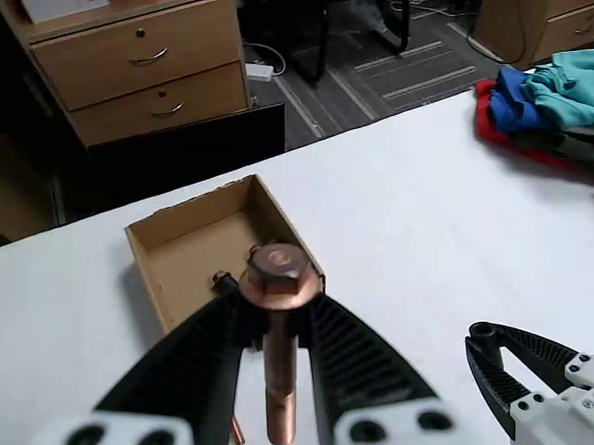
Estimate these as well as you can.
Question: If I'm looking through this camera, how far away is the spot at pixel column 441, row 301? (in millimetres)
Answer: 419

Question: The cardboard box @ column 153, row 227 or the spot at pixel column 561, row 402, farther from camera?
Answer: cardboard box @ column 153, row 227

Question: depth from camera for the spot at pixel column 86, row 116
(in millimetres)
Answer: 1146

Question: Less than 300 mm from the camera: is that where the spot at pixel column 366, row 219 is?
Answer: Nope

